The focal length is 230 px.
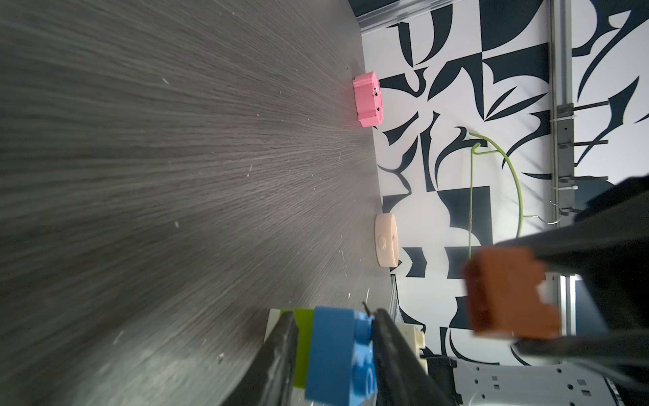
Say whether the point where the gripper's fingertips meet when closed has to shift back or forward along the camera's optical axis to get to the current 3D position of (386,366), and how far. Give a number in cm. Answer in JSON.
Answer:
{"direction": "back", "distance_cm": 2.5}

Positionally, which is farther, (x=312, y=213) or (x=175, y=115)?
(x=312, y=213)

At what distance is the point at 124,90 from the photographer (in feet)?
0.290

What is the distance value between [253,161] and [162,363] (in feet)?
0.356

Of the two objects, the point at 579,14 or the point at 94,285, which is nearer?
the point at 94,285

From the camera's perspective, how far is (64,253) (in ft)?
0.230

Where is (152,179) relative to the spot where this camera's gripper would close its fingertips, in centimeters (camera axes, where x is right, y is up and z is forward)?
(-7.5, 5.7, 0.0)

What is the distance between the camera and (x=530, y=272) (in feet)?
0.285

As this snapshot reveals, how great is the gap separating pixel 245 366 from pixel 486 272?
0.450 ft

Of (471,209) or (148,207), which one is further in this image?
(471,209)

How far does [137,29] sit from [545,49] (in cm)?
78.8

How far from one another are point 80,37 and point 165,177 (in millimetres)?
50

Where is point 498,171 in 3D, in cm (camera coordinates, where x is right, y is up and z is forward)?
(45.3, 5.9, 61.4)

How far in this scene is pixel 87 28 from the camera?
0.079m

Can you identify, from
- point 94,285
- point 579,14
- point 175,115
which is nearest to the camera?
point 94,285

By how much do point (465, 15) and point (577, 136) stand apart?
389mm

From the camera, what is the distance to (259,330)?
0.147 metres

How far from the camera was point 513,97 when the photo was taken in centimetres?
57.7

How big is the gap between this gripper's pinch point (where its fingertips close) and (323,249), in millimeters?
159

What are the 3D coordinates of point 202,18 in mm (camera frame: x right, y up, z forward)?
(-72, 93, 126)

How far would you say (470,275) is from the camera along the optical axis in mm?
96

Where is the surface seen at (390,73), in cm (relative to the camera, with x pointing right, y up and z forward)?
(17.7, 33.5, 66.6)

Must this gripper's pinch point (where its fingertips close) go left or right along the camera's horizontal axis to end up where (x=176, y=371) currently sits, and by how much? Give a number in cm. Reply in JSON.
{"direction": "left", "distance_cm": 6.7}

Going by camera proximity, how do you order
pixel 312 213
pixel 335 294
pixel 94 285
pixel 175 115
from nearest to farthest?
pixel 94 285, pixel 175 115, pixel 312 213, pixel 335 294

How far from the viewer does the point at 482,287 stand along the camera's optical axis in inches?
3.55

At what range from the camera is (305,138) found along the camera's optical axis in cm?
23.8

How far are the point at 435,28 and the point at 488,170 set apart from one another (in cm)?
38.7
